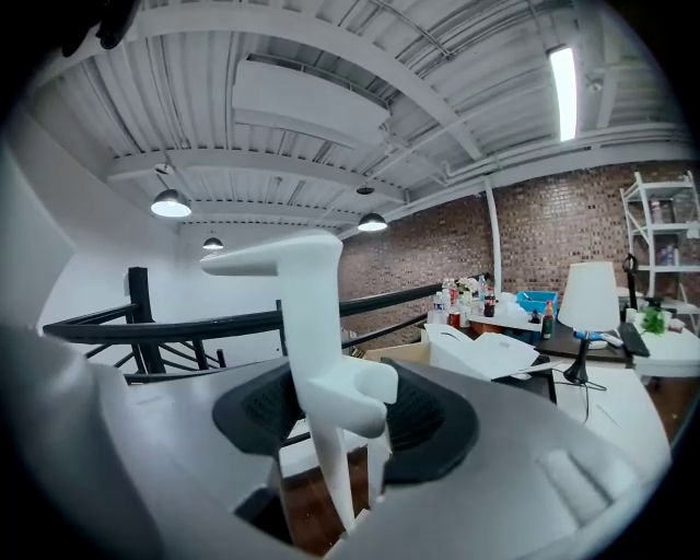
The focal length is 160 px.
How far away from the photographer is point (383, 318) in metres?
4.475

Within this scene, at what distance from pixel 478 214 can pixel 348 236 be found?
4.198 m

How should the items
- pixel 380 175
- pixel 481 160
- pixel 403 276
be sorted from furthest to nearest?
1. pixel 403 276
2. pixel 380 175
3. pixel 481 160

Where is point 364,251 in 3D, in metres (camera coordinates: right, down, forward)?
(0.600, -0.801, 5.227)

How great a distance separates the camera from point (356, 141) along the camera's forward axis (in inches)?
67.41

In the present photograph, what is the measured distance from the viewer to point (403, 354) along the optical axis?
477 mm

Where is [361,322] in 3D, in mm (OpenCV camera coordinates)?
(509, 1518, 5305)

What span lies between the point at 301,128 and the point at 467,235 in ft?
9.939

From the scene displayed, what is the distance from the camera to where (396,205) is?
4.003 meters

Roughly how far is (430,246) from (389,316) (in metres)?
2.083

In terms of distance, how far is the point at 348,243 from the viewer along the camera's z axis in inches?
236.87

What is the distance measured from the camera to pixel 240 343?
14.696 feet

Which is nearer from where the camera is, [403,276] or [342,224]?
[403,276]

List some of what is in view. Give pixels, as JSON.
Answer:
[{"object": "long-handled dustpan", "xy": [317, 328]}]

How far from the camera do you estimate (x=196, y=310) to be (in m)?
3.976

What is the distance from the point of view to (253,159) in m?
1.936

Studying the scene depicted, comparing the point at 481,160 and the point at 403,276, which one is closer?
the point at 481,160

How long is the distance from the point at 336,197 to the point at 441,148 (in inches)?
103.46
